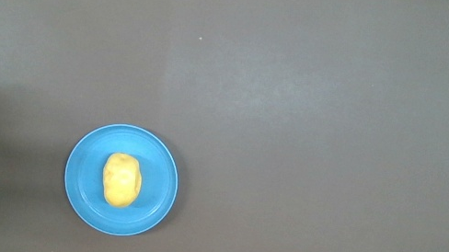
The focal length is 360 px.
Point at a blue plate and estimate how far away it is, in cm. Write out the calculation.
Pixel: (138, 217)
Edge pixels: (64, 179), (177, 179)
Span in pixels = 177 − 64 = 113 px
Actual span ≈ 19.8 cm
Depth = focal length × actual span / span in pixels = 360 × 19.8 / 113 = 63.1 cm
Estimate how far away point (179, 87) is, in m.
0.626
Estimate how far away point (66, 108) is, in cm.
63.1
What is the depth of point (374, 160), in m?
0.639
